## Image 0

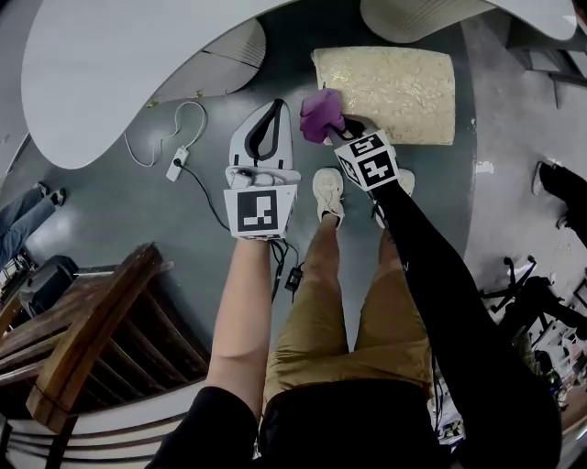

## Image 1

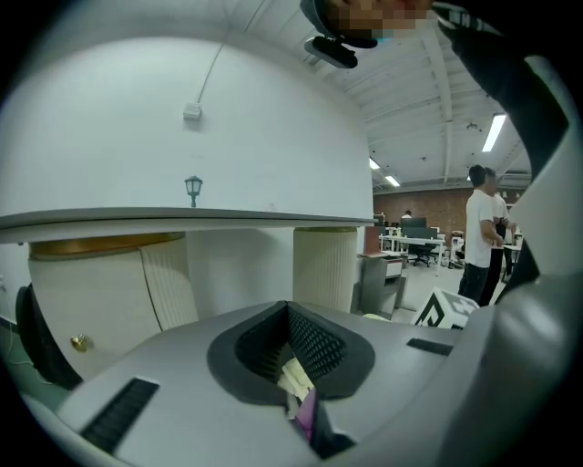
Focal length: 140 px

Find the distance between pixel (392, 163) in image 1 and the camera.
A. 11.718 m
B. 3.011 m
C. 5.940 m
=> B. 3.011 m
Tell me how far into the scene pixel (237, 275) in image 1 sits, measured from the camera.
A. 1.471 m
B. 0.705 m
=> B. 0.705 m
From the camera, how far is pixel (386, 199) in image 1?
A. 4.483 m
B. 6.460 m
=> A. 4.483 m
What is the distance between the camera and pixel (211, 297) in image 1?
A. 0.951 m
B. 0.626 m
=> B. 0.626 m
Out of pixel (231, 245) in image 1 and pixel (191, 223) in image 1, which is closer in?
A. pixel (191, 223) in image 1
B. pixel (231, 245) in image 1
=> A. pixel (191, 223) in image 1
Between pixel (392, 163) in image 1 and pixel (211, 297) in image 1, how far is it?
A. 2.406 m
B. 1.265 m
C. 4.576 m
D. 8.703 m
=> C. 4.576 m
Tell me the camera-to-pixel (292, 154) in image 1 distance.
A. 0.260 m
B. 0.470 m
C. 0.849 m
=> C. 0.849 m
